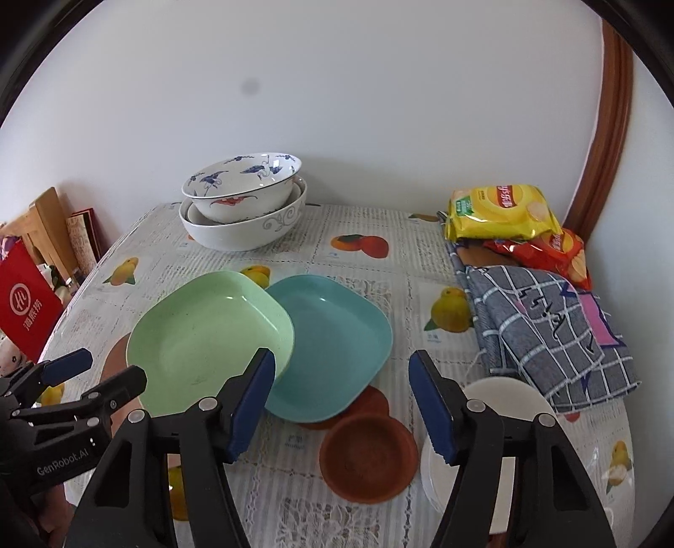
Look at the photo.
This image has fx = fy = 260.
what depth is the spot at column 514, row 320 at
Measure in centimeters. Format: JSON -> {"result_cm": 21.0}
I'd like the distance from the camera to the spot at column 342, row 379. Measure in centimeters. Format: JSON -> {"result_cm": 22.0}
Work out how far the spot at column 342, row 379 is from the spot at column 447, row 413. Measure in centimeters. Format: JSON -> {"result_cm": 15.8}
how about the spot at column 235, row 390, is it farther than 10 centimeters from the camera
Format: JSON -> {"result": false}
